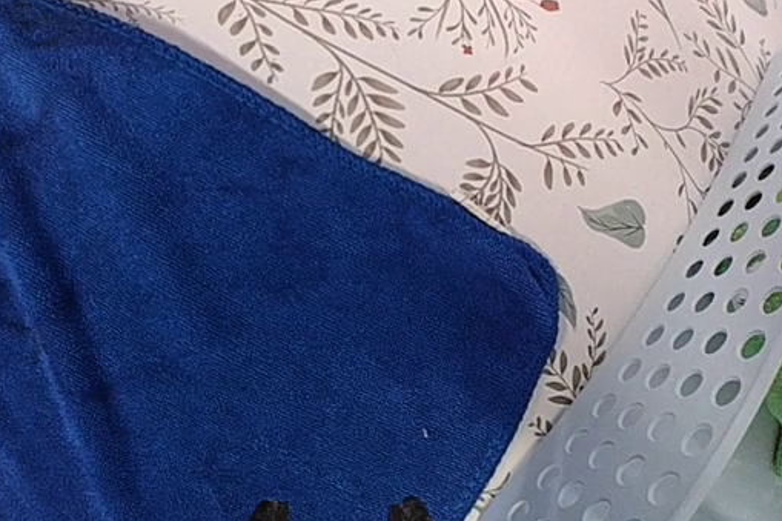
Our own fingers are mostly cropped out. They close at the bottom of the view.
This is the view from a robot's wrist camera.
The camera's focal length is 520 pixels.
Find the gripper-frame vertical offset from the pointing axis to the floral cloth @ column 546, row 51.
Answer:
up: 8.0cm
Estimate the sideways and vertical offset of the blue towel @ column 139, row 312 from the gripper's line of sight.
Answer:
left: 6.2cm, up: 0.2cm
Estimate how far the floral cloth sits to the left or right of the gripper tips.
Answer:
right: 8.0cm
Report the distance the floral cloth lies ahead of the fingertips along the gripper's heading.
Answer:
approximately 12.9cm
How far ahead of your fingertips is the blue towel, counting only the way the gripper faces?
Answer:
approximately 7.3cm
